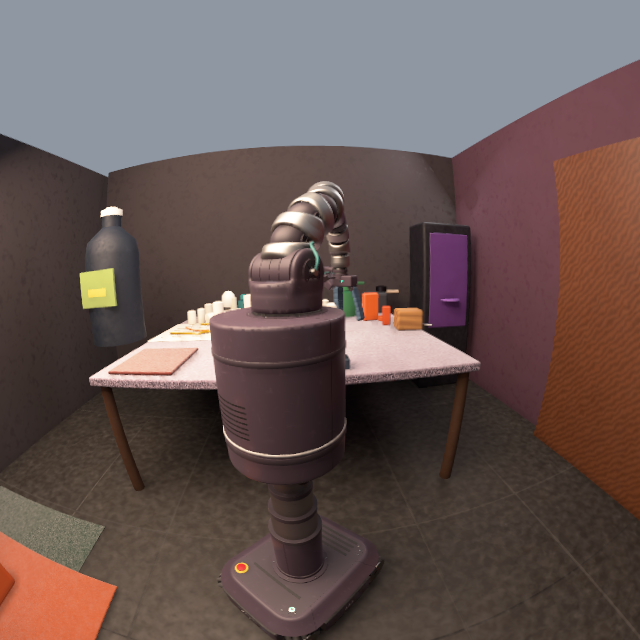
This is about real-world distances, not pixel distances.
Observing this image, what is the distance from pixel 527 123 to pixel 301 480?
2.622 meters

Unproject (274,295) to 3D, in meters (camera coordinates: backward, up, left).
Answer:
(-0.564, 0.047, 0.088)

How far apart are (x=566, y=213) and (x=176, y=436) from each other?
3057 mm

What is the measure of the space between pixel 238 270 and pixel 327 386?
2442 millimetres

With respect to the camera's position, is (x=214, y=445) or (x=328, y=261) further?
(x=328, y=261)

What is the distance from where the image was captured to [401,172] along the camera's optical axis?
2.718 m

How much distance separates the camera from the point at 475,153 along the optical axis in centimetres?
227.5

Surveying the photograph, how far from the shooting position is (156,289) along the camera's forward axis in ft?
8.930

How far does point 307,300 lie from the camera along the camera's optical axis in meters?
0.581

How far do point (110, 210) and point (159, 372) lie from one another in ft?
4.184

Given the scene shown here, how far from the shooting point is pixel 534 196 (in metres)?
1.650

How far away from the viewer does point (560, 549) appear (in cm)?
70.7

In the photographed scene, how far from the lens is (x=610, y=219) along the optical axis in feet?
3.150

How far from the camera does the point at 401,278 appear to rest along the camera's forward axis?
2.926 meters

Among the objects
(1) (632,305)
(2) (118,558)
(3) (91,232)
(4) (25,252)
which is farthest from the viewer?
(3) (91,232)

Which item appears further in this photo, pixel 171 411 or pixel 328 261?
pixel 328 261

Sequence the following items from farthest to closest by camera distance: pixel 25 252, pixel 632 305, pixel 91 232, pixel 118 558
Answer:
pixel 91 232 > pixel 25 252 > pixel 632 305 > pixel 118 558

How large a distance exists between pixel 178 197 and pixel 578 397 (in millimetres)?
3697

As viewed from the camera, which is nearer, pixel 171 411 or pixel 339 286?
pixel 339 286

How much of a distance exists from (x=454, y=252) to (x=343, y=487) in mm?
2121

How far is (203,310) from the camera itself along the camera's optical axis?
2.349 metres

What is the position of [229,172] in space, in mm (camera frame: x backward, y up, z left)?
(-2577, 1461, 896)

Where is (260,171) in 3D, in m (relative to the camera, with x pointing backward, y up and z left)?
(-2.605, 1.458, 0.584)
